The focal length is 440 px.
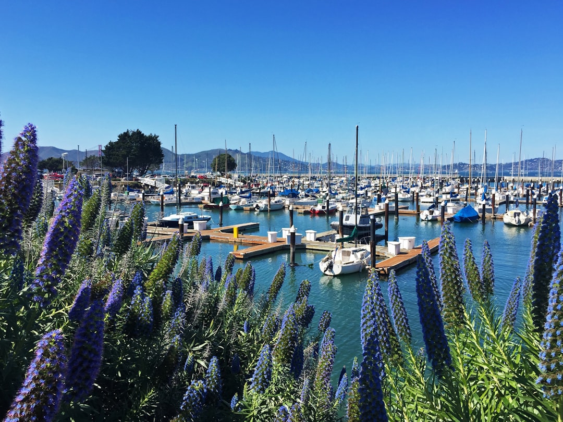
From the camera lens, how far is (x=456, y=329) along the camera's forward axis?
455cm

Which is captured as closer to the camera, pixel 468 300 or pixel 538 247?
pixel 538 247

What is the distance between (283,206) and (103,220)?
202ft

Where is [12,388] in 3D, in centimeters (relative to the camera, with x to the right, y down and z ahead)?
(-225, 149, 365)

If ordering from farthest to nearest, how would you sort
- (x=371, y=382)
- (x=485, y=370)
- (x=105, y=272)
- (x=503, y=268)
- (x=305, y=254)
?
(x=305, y=254), (x=503, y=268), (x=105, y=272), (x=485, y=370), (x=371, y=382)

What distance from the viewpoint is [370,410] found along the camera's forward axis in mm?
3691

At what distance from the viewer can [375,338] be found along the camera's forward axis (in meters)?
4.25

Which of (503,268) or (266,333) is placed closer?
(266,333)

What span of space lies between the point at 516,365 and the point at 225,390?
14.8 feet

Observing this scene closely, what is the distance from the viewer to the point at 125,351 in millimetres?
5422

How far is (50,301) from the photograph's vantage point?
13.6 ft

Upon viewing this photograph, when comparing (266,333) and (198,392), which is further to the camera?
(266,333)

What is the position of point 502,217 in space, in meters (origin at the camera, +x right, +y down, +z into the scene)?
(27.56, 0.81, 54.44)

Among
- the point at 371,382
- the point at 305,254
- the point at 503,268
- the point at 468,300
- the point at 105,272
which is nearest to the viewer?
the point at 371,382

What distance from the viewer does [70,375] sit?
3.29 metres

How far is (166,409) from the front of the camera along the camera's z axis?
575 cm

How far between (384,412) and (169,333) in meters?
3.33

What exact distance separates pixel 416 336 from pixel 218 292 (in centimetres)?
994

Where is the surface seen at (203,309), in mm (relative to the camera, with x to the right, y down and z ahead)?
(-1513, 1905, 8430)

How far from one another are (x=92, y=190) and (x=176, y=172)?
52.5 metres

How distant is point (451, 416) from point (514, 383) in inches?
27.2

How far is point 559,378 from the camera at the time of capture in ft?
8.97

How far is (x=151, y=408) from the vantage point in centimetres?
551
